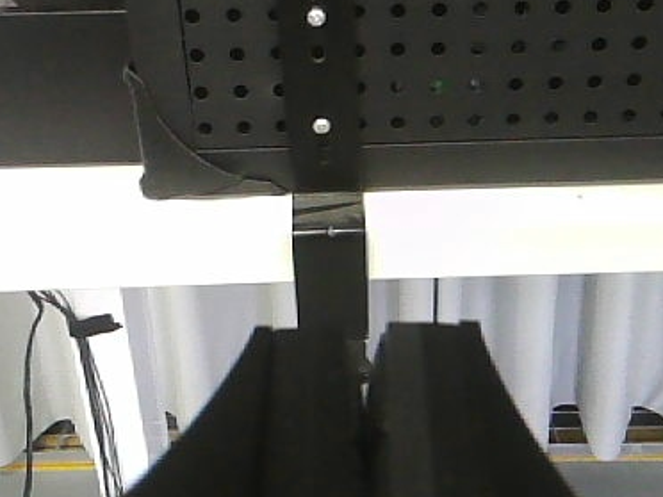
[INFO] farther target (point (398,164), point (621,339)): point (621,339)
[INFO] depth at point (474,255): 360 mm
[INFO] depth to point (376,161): 366 mm
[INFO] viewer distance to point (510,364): 1307 mm
